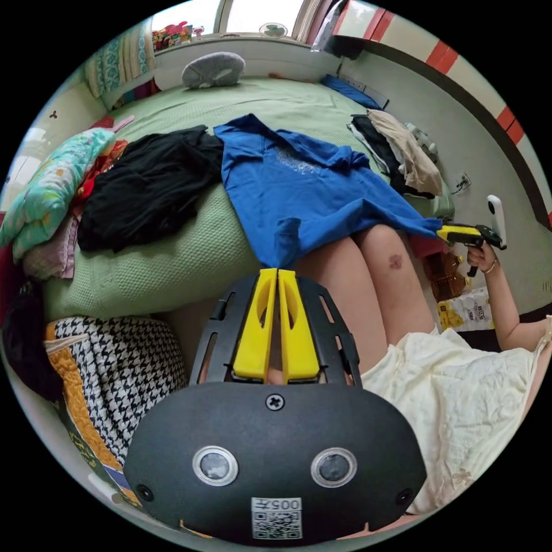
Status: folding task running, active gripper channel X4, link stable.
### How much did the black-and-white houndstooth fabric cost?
I can't tell what it cost, since nothing in the photo shows a price.

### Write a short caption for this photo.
A yellow-jawed gripper reaches toward a blue garment at the edge of a bed strewn with clothes.

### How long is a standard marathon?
About 42.2 kilometres

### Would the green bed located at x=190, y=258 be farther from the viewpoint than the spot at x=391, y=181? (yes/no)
no

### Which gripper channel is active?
The active gripper channel is X4.

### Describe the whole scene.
This is a fisheye view of a bedroom, with clothes in blue, black and other colours spread over a bed with a pale green cover. A black and yellow gripper fills the foreground, and a person in a cream garment sits beside the bed holding a similar device. A window with small items on its sill is at the top.

